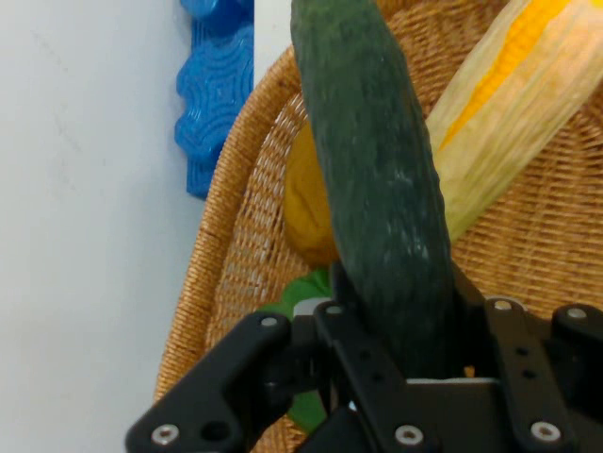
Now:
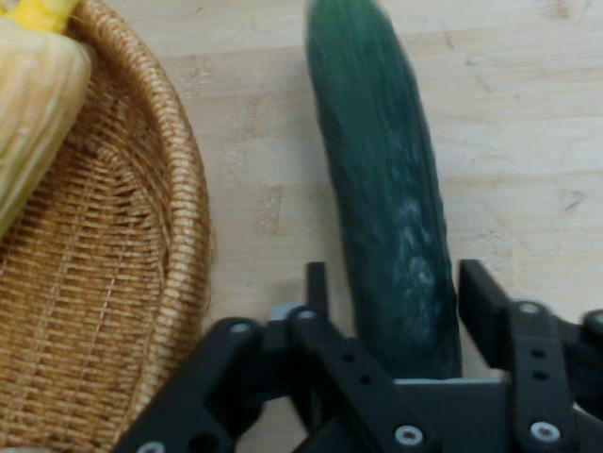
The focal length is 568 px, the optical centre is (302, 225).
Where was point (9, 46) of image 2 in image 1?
[584, 25]
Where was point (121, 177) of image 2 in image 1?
[587, 133]
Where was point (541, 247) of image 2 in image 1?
out of view
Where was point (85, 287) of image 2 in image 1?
[565, 231]
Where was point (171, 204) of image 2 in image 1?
out of view
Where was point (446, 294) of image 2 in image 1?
moved
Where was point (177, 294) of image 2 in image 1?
out of view
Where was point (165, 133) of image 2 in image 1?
out of view
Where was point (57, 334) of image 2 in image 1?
[542, 270]
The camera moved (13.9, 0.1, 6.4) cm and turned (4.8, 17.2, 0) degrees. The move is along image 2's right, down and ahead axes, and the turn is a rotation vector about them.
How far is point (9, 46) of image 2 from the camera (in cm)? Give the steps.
In image 1: (584, 25)
Lens distortion: small
Corrected for the turn = (584, 25) rotated by (-4.8, -17.2, 0) degrees = (390, 93)
Disparity in x = 390 − 9 = 381 px
Pixels from centre = 390 − 302 = 88 px
Depth = (focal length × move right − pixels from centre × move ahead) / disparity = (568 × 13.9 − 88 × 6.4) / 381 = (7895.2 − 563.2) / 381 = 7332 / 381 = 19.2 cm
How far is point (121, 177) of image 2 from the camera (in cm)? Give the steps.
In image 1: (587, 133)
Lens distortion: small
Corrected for the turn = (587, 133) rotated by (-4.8, -17.2, 0) degrees = (395, 188)
Disparity in x = 395 − 121 = 274 px
Pixels from centre = 395 − 302 = 93 px
Depth = (focal length × move right − pixels from centre × move ahead) / disparity = (568 × 13.9 − 93 × 6.4) / 274 = (7895.2 − 595.2) / 274 = 7300 / 274 = 26.6 cm
